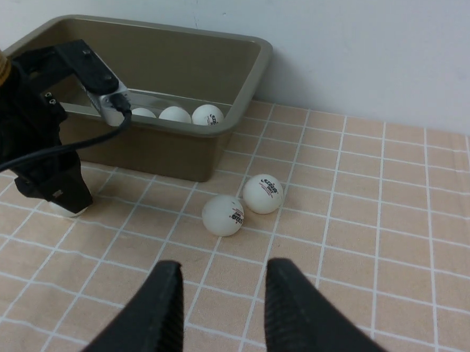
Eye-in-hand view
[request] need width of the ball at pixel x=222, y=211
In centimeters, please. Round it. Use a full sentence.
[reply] The physical width of the ball at pixel x=222, y=211 comes out to 4 cm.
